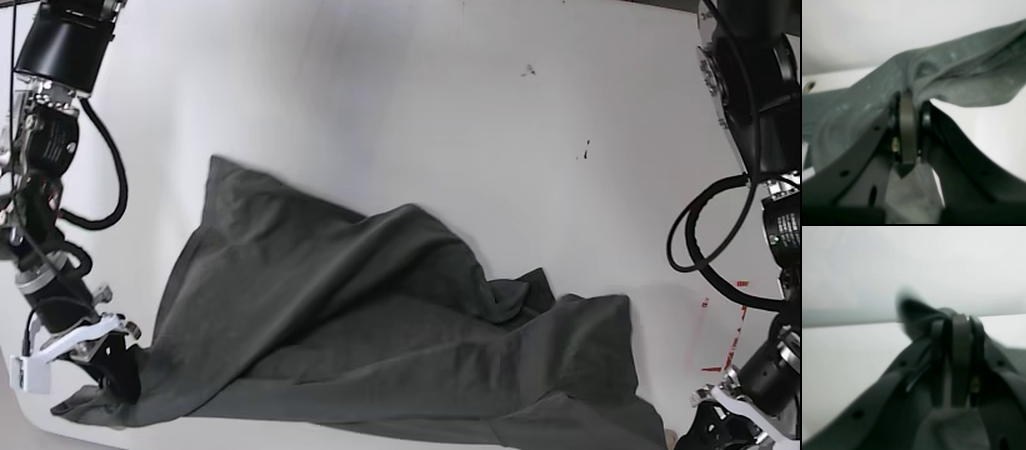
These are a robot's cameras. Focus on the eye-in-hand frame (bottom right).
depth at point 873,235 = 45 centimetres
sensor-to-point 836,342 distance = 51 centimetres
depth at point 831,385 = 44 centimetres
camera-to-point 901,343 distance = 53 centimetres
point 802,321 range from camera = 55 centimetres
